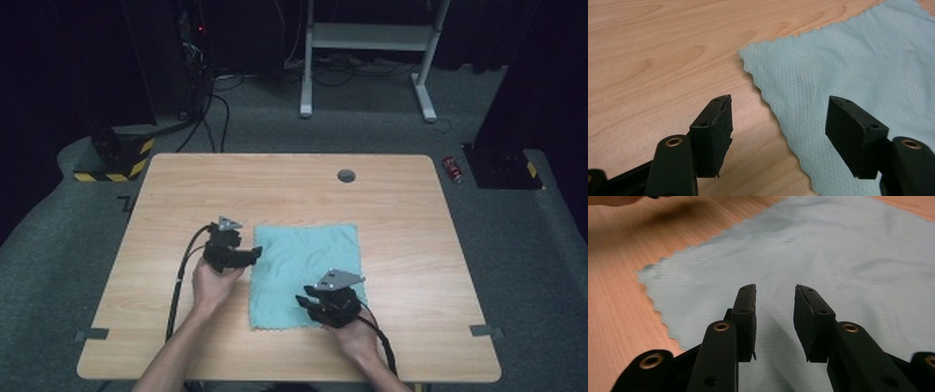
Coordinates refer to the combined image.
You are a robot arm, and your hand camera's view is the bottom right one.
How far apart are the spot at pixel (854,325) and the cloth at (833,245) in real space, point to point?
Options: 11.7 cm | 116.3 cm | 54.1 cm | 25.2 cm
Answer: 11.7 cm
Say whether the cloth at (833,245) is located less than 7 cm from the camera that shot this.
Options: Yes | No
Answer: No
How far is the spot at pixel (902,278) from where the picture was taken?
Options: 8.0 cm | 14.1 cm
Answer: 14.1 cm
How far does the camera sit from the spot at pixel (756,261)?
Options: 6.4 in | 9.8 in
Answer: 6.4 in
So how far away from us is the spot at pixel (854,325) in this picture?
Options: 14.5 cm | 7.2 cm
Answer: 7.2 cm
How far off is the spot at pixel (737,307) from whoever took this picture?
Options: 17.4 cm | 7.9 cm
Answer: 7.9 cm
